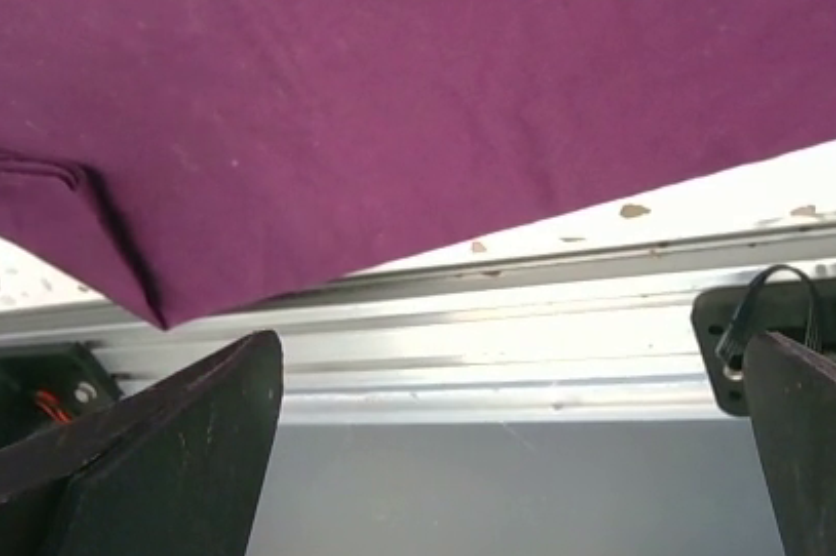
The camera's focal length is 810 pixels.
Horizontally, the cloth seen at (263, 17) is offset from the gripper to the left.
